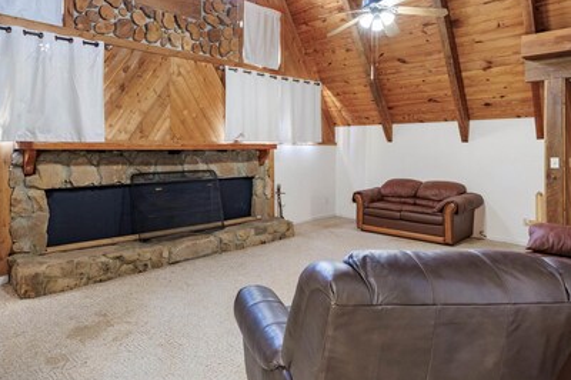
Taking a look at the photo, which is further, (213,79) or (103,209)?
(213,79)

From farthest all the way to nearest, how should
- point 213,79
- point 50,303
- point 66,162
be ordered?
point 213,79 → point 66,162 → point 50,303

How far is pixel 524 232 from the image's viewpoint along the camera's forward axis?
620cm

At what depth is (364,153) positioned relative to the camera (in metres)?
7.70

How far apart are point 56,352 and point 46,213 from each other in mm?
1783

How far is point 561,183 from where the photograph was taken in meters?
4.81

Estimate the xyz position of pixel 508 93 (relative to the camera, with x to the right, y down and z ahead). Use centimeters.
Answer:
(300, -135, 578)

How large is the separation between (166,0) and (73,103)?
1854 millimetres

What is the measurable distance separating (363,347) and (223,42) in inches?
204

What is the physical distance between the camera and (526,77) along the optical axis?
16.3ft

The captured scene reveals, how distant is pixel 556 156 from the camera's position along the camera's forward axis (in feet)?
15.7

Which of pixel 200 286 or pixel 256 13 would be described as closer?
pixel 200 286

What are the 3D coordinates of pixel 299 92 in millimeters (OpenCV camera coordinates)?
(198, -1655, 6678)

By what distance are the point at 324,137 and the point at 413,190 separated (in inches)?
75.5

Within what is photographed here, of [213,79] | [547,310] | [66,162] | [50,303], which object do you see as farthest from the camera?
[213,79]

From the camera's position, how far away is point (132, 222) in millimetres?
4595

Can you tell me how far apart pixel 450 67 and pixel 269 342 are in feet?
16.9

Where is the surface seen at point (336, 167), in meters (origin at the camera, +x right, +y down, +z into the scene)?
(0.94, -0.46, 7.98)

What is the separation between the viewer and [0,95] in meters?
3.46

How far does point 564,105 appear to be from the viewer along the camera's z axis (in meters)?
4.74

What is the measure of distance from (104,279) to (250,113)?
123 inches

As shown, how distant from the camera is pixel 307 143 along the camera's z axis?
7.22 m
